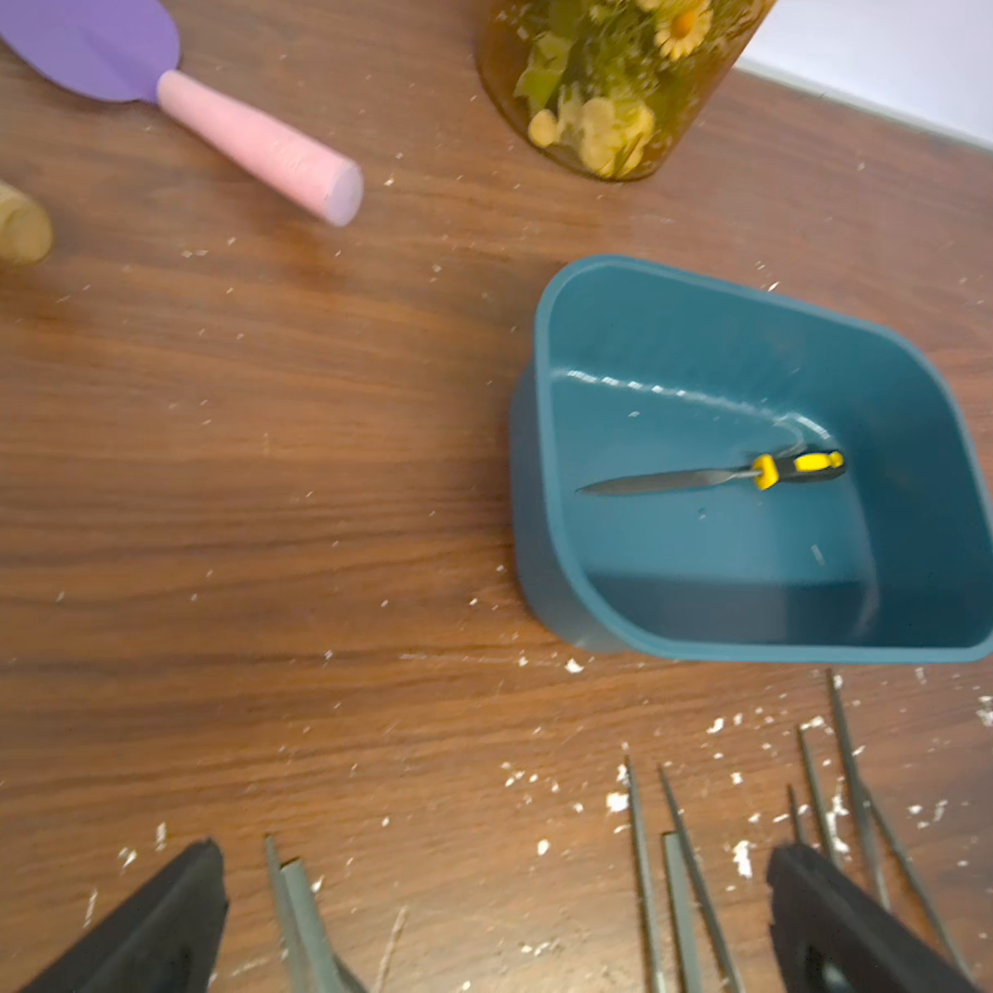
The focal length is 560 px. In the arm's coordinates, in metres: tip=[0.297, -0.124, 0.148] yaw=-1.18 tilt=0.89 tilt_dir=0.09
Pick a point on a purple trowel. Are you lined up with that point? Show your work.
Purple trowel: at (104, 46)
Where the gripper would land, going straight down: (372, 808)
Offset right in the picture ≈ -0.147 m
Offset up in the picture ≈ 0.308 m
Picture right, in the arm's axes = (cos(yaw), sin(yaw)) = (cos(-1.18), sin(-1.18)) = (0.381, -0.925)
Picture up, in the arm's axes = (-sin(yaw), cos(yaw)) = (0.925, 0.381)
Move = offset right × picture right + offset up × picture up = -0.147 × (0.381, -0.925) + 0.308 × (0.925, 0.381) = (0.229, 0.253) m
Target = tip + move = (0.297, -0.124) + (0.229, 0.253) = (0.526, 0.129) m
Length of the move = √(0.229² + 0.253²) = 0.341 m
Lined up (within 0.02 m)? 0.341 ≥ 0.02, so no
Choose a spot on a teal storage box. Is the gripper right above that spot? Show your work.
Teal storage box: at (683, 370)
Where the gripper would land, going straight down: (372, 808)
Offset right in the picture ≈ 0.150 m
Offset up in the picture ≈ 0.200 m
Picture right, in the arm's axes = (cos(yaw), sin(yaw)) = (cos(-1.18), sin(-1.18)) = (0.381, -0.925)
Picture up, in the arm's axes = (-sin(yaw), cos(yaw)) = (0.925, 0.381)
Move = offset right × picture right + offset up × picture up = 0.150 × (0.381, -0.925) + 0.200 × (0.925, 0.381) = (0.242, -0.063) m
Target = tip + move = (0.297, -0.124) + (0.242, -0.063) = (0.539, -0.187) m
Length of the move = √(0.242² + (-0.063)²) = 0.250 m
Lined up (within 0.02 m)? 0.250 ≥ 0.02, so no
